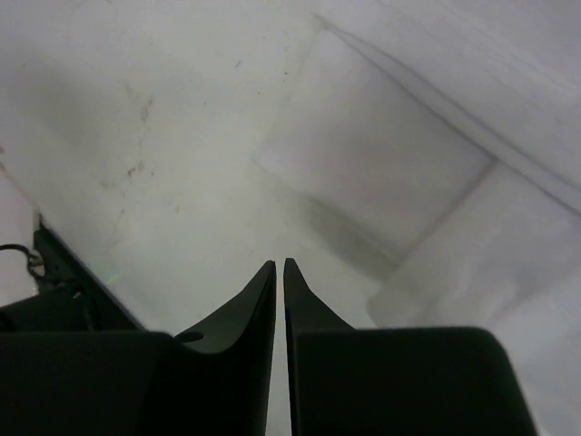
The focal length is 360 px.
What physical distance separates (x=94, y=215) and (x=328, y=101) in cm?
23.8

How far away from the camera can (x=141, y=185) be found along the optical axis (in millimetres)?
253

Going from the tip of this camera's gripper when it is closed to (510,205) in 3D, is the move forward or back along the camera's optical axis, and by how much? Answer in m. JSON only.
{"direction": "back", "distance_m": 0.023}

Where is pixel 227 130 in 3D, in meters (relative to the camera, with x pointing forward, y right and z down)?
(0.195, -0.035, -0.050)

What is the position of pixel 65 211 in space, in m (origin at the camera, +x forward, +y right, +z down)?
(0.331, -0.212, -0.009)

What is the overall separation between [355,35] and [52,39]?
264 millimetres

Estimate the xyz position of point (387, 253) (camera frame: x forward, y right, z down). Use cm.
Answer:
(15.8, 4.2, 1.4)

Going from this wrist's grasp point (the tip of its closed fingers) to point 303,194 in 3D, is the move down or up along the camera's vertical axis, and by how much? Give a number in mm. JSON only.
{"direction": "up", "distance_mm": 32}

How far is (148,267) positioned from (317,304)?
210mm

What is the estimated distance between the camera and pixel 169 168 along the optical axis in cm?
23.0

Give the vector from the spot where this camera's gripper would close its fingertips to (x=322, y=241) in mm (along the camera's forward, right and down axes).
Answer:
(27, 20, -9)

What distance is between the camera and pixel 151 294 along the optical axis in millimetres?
278

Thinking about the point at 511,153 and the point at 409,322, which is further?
the point at 409,322

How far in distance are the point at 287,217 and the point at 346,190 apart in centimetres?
3.7

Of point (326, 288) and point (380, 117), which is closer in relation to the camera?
point (380, 117)

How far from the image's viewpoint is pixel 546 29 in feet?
0.363

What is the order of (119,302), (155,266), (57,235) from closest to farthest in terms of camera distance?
(155,266) < (119,302) < (57,235)

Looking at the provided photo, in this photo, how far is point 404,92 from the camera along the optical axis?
0.455 ft

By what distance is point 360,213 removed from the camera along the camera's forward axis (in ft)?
0.528

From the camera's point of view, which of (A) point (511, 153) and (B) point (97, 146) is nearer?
(A) point (511, 153)

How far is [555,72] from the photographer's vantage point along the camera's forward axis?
0.366 ft

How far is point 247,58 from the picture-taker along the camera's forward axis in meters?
0.177

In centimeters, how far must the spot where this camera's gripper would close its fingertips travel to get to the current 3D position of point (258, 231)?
5.3

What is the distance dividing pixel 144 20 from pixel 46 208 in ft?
0.781

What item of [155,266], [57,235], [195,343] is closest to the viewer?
[195,343]

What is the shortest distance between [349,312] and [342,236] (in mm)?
39

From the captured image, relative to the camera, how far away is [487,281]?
13.7 cm
